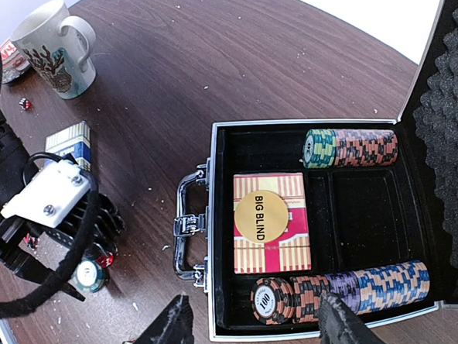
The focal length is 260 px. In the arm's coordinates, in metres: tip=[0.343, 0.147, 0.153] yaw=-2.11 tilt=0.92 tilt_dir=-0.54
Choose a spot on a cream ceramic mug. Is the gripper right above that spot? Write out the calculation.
Cream ceramic mug: at (54, 39)
Going straight down, the gripper lands at: (255, 303)
Offset right in the picture ≈ -0.255 m
Offset up in the picture ≈ 0.270 m
Picture right, in the arm's axes = (cos(yaw), sin(yaw)) = (cos(-2.11), sin(-2.11)) = (-0.513, -0.858)
Picture up, in the arm's axes = (-sin(yaw), cos(yaw)) = (0.858, -0.513)
Move = offset right × picture right + offset up × picture up = -0.255 × (-0.513, -0.858) + 0.270 × (0.858, -0.513) = (0.362, 0.080) m
Target = tip + move = (0.343, 0.147) + (0.362, 0.080) = (0.705, 0.227) m
Distance to move = √(0.362² + 0.080²) = 0.371 m
Lined up (within 0.02 m)? 0.371 ≥ 0.02, so no
